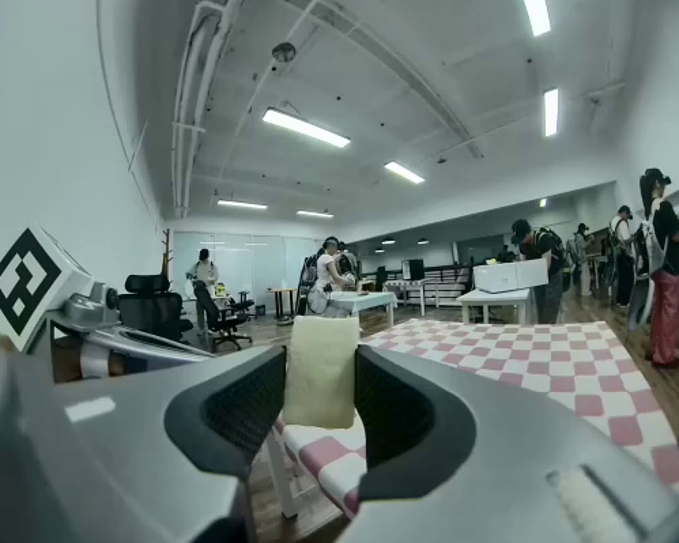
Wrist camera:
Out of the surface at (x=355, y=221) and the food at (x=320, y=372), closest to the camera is the food at (x=320, y=372).
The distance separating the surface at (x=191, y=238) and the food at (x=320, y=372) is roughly 6.2 m.
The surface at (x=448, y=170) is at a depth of 4.3 m.
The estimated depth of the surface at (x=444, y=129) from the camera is 3.1 m.
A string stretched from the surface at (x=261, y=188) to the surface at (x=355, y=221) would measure 3.1 m.
